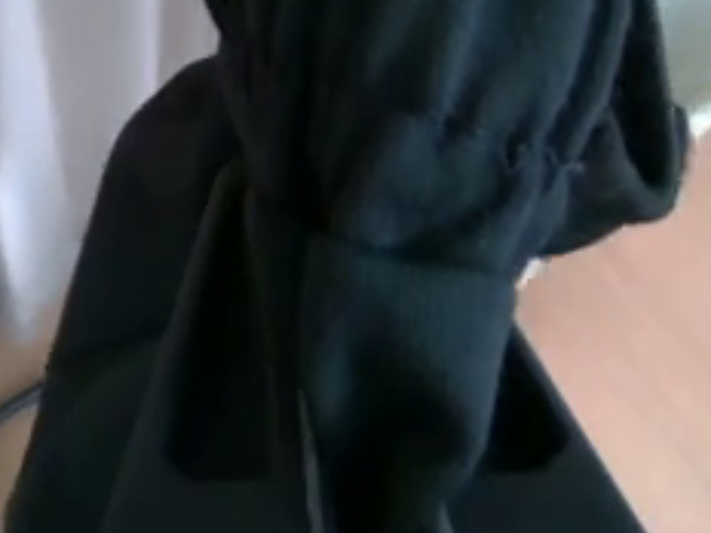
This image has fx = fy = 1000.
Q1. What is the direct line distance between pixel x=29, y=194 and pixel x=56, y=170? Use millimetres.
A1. 61 mm.

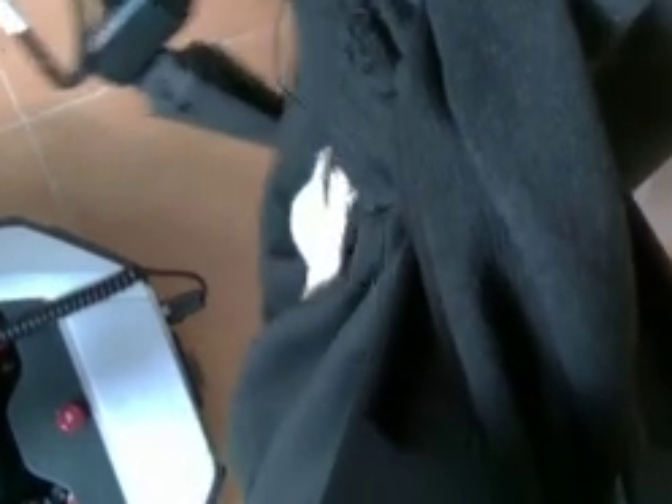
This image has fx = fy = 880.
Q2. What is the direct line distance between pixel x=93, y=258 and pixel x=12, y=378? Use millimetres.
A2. 167 mm.

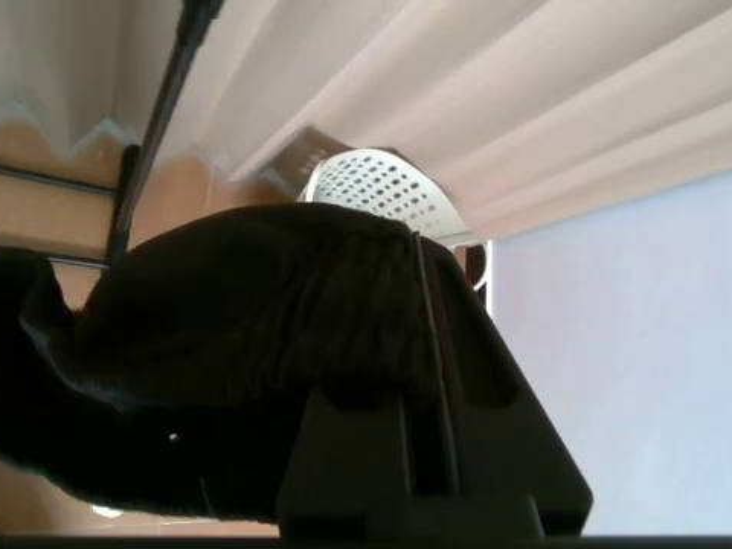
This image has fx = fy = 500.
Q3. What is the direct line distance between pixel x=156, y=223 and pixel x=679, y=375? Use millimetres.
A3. 1199 mm.

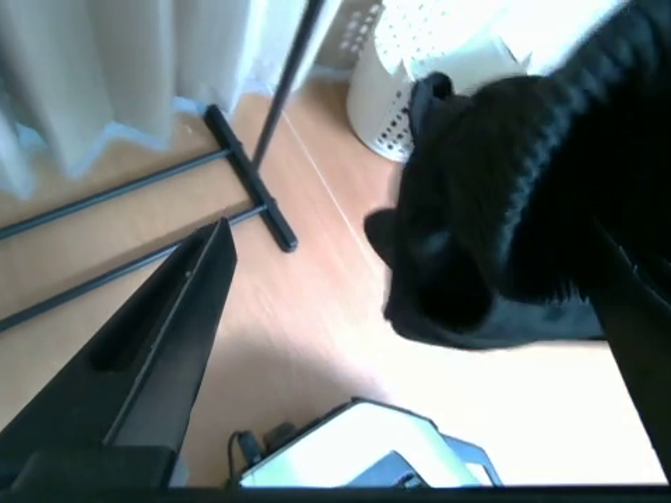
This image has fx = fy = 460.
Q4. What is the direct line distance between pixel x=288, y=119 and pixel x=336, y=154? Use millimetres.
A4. 159 mm.

